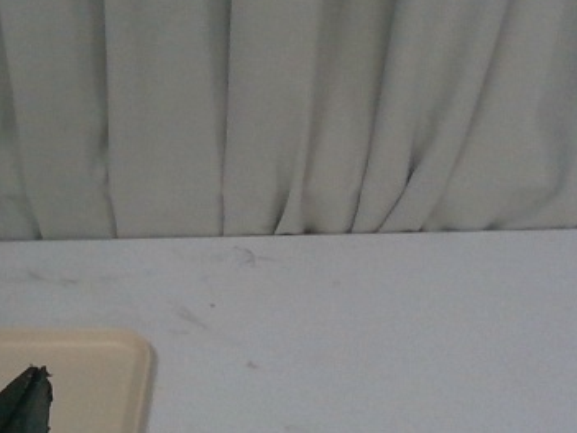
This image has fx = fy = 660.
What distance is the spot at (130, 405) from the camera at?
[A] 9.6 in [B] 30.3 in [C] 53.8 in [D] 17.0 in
D
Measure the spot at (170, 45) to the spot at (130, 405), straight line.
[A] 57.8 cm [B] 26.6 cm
B
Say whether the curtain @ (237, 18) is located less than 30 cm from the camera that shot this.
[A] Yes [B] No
B
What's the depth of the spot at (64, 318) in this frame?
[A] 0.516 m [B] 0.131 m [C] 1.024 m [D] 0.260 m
A
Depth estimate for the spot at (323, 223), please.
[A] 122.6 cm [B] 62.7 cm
B
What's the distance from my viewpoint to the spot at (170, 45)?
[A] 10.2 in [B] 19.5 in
B
